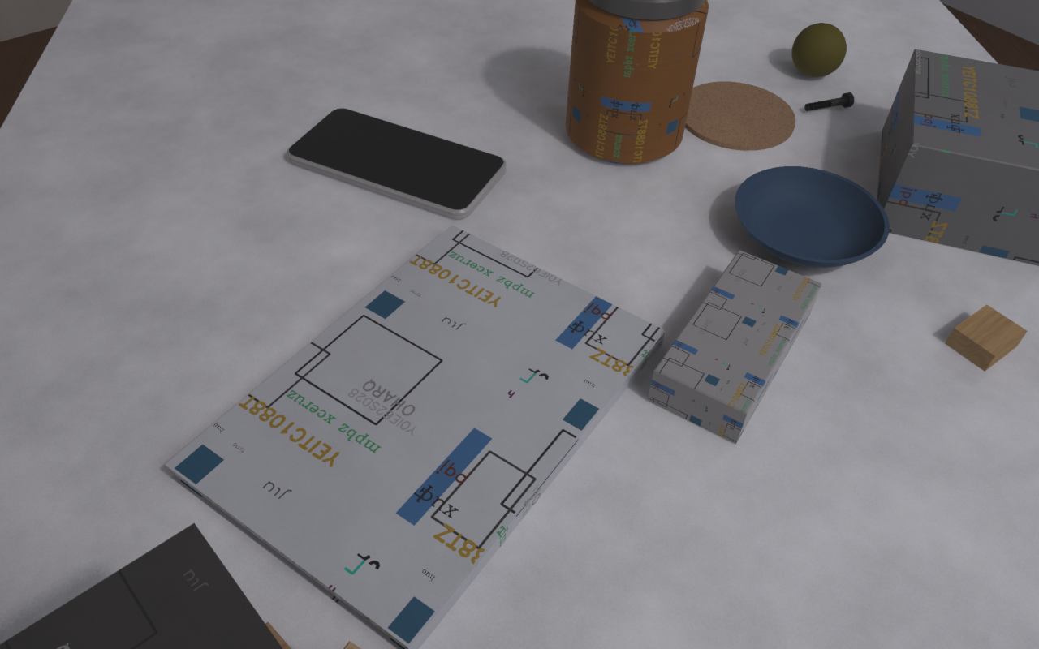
Input: Can you measure point (102, 110) to the bowl at (811, 217)? A rough figure will do. Don't use digits.
Output: Fifty-three centimetres
Input: What's the range from the camera to the coaster at (739, 116)? A rough figure will do. Don't use digits.
Output: Sixty-six centimetres
Input: distance from camera to point (102, 110)? A rough figure will do. Don't use digits.
Output: Sixty-five centimetres
Input: Quick one: depth of the bolt at (842, 101)? A rough figure will do. Don't use digits.
Output: Sixty-seven centimetres
Input: Compute the norm of the vector from the coaster at (739, 116) to the bolt at (842, 101). A rough figure will do. Don't use digits.
Output: Nine centimetres
Input: For the bowl at (811, 217) and the box at (734, 345), how much farther from the camera is the first? A rough figure will do. Don't use digits.
Output: Twelve centimetres
Input: What's the z-distance of point (341, 215) from the camera? A rough figure will do. Don't use digits.
Output: Fifty-seven centimetres
Input: I'd like the distance from the camera to point (304, 388). A rough figure will do. Don't use digits.
Output: Forty-five centimetres
